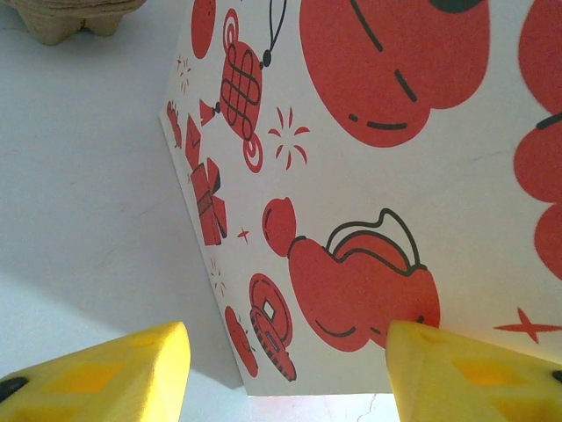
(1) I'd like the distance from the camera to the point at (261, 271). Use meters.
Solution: That's 0.156 m.
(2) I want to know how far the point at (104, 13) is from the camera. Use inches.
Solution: Somewhere near 9.1 in.
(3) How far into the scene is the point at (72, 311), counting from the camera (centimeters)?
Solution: It's 18.5 cm away.
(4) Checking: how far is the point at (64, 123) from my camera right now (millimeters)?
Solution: I'd say 230 mm.
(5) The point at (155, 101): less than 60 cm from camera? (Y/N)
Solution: Y
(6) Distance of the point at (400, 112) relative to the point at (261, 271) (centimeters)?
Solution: My estimate is 9.7 cm.
